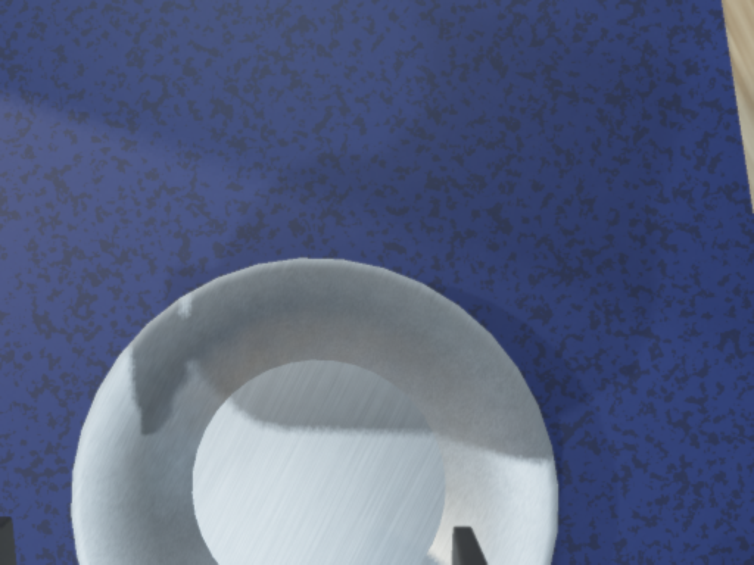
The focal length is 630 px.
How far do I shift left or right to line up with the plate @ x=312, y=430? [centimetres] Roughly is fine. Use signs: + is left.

-1

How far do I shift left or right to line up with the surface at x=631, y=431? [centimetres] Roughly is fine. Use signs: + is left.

-12

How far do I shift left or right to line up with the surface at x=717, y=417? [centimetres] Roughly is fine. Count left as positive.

-14

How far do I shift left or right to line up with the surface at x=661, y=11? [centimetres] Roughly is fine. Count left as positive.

-13

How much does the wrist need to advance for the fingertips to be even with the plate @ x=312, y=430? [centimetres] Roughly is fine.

7

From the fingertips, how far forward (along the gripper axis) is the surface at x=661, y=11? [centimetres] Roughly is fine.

10

